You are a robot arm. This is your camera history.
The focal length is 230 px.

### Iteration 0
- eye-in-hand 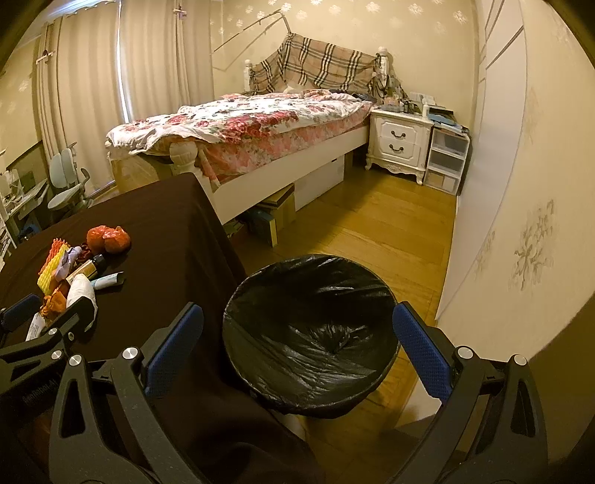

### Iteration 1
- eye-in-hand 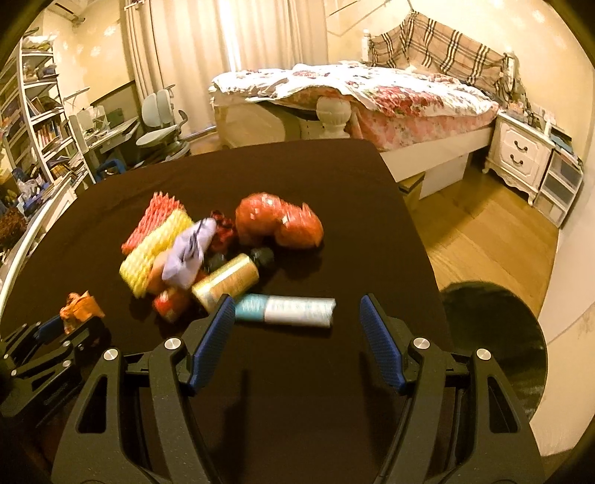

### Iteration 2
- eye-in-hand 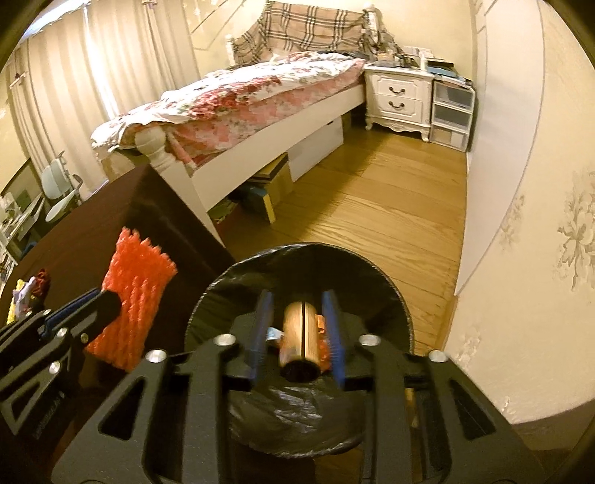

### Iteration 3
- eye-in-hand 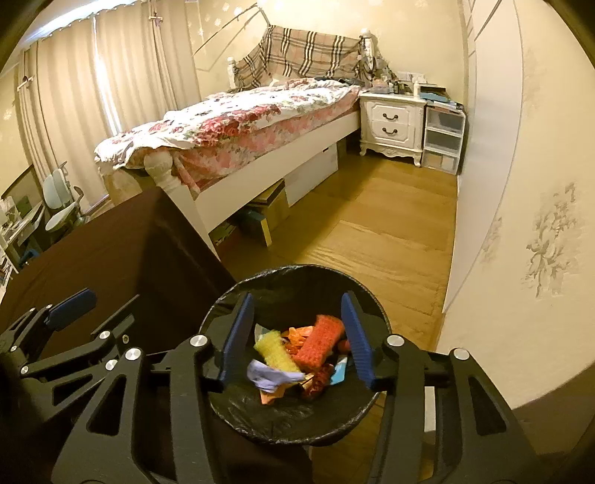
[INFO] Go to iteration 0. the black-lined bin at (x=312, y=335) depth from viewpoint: 0.41 m
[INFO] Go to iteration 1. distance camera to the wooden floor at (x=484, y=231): 0.94 m
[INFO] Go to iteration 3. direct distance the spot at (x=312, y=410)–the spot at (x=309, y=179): 1.28 m
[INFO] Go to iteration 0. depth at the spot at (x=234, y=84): 2.67 m
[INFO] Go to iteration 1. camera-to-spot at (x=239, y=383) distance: 0.12 m
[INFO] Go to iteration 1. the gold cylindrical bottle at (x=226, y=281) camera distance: 0.15 m
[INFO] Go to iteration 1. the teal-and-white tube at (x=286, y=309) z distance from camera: 0.14 m
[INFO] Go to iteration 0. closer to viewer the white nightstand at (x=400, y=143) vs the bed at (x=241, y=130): The bed
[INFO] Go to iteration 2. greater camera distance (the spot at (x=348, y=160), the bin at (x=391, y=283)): The spot at (x=348, y=160)
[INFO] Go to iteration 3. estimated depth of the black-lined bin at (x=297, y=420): 0.22 m
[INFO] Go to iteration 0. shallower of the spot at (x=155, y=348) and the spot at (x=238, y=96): The spot at (x=155, y=348)
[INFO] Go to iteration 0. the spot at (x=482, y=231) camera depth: 0.52 m
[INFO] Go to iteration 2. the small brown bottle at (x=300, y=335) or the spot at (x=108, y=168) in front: The small brown bottle at (x=300, y=335)
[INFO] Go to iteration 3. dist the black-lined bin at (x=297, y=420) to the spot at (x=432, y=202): 1.37 m
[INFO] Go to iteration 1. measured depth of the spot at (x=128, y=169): 1.97 m
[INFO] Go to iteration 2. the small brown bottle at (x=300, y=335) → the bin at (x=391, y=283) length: 0.18 m
